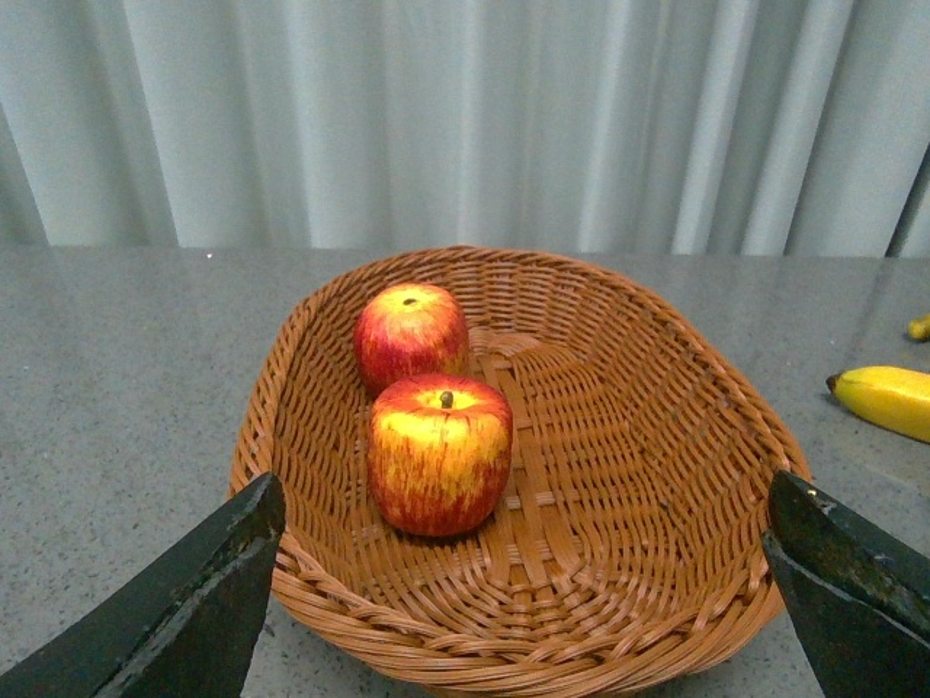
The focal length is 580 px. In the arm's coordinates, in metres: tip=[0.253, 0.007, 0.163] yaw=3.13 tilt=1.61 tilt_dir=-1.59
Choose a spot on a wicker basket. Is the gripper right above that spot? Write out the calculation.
Wicker basket: at (656, 466)
Going straight down, the gripper lands: below the picture
Gap right in the picture ≈ 0.098 m
Gap up in the picture ≈ 0.169 m
Picture right, in the arm's axes = (cos(yaw), sin(yaw)) = (cos(3.13), sin(3.13)) = (-1.000, 0.012)
Picture up, in the arm's axes = (-sin(yaw), cos(yaw)) = (-0.012, -1.000)
Move = gap right · picture right + gap up · picture up = 0.098 · (-1.000, 0.012) + 0.169 · (-0.012, -1.000) = (-0.100, -0.168) m
Target = tip + move = (0.253, 0.007) + (-0.100, -0.168) = (0.153, -0.161) m
Length of the move = √((-0.100)² + (-0.168)²) = 0.196 m
Lined up (within 0.02 m)? 0.196 ≥ 0.02, so no
